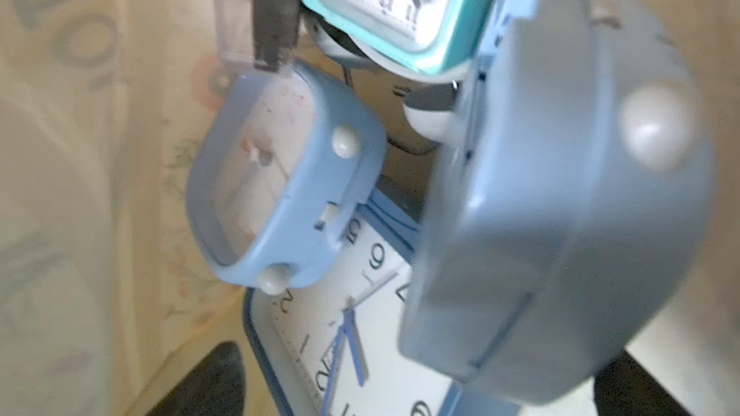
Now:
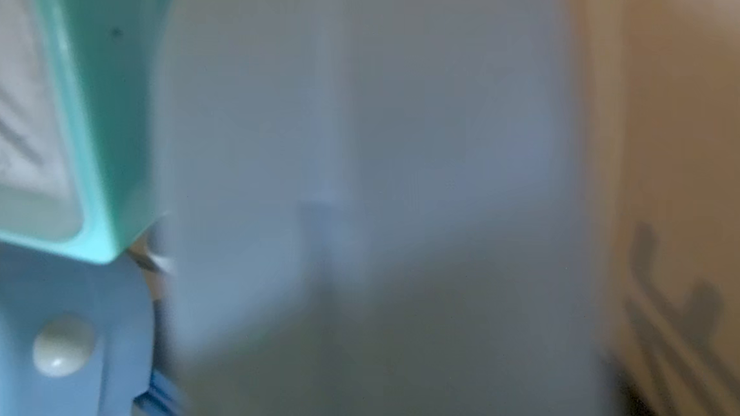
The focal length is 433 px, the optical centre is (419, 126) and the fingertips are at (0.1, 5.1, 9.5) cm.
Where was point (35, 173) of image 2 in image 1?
[404, 16]
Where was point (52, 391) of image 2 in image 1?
[332, 164]
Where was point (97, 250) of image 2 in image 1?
[430, 64]
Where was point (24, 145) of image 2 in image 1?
out of view
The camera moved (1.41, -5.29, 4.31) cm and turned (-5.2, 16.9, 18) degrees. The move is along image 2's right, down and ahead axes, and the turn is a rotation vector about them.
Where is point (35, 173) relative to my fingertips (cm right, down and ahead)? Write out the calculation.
Same point in image 1: (404, 16)
Lens distortion: small, but non-square pixels can throw off triangulation
Estimated depth ≈ 8.5 cm
Right of the camera = (x - centre x) × depth / focal length = (35 - 419) × 8.5 / 433 = -7.5 cm
Down from the camera = (y - centre y) × depth / focal length = (173 - 126) × 8.5 / 433 = 0.9 cm
Offset = (right, down, depth) - fingertips = (-7.5, 0.9, 8.5) - (0.1, 5.1, 9.5) = (-7.6, -4.2, -1.0) cm
Between the fingers? no
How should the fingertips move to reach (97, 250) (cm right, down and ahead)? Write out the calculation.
Same point in image 1: (430, 64)
Lens distortion: small
With the camera's turn undone = (430, 64) rotated by (5.2, -16.9, -18) degrees = (273, 40)
Disparity in y = 40 - 250 = -210 px
Pixels from centre = 40 - 126 = -86 px
Depth = (focal length × move down - pixels from centre × move ahead) / disparity = (433 × (-5.29) - (-86) × 4.31) / (-210) = (-2290.57 - (-370.66)) / (-210) = -1919.91 / (-210) = 9.1 cm
Right of the camera = (x - centre x) × depth / focal length = (97 - 419) × 9.1 / 433 = -6.8 cm
Down from the camera = (y - centre y) × depth / focal length = (250 - 126) × 9.1 / 433 = 2.6 cm
Offset = (right, down, depth) - fingertips = (-6.8, 2.6, 9.1) - (0.1, 5.1, 9.5) = (-6.9, -2.5, -0.4) cm
Between the fingers? no
